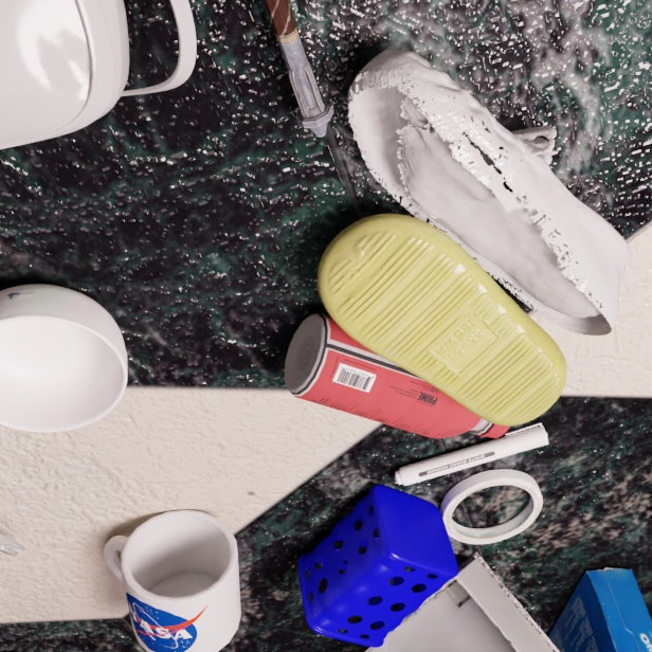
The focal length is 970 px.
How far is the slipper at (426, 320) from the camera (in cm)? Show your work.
Opposite edges: (333, 239), (558, 399)
Actual span parallel to the image plane ~ 18.7 cm
Span in pixels = sqrt((558 - 333)**2 + (399 - 239)**2) = 276 px
Distance = focal length * actual span / span in pixels = 970 * 18.7 / 276 = 65.7 cm
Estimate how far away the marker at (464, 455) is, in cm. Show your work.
Opposite edges: (393, 478), (547, 433)
Actual span parallel to the image plane ~ 13.5 cm
Span in pixels = sqrt((547 - 393)**2 + (478 - 433)**2) = 160 px
Distance = focal length * actual span / span in pixels = 970 * 13.5 / 160 = 81.8 cm
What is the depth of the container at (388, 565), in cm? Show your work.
Opposite edges: (312, 630), (437, 508)
Actual span parallel to the image plane ~ 15.2 cm
Span in pixels = sqrt((437 - 312)**2 + (630 - 508)**2) = 175 px
Distance = focal length * actual span / span in pixels = 970 * 15.2 / 175 = 84.3 cm
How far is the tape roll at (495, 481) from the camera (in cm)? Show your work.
Opposite edges: (439, 507), (542, 506)
Actual span parallel to the image plane ~ 9.3 cm
Span in pixels = sqrt((542 - 439)**2 + (507 - 506)**2) = 103 px
Distance = focal length * actual span / span in pixels = 970 * 9.3 / 103 = 87.6 cm
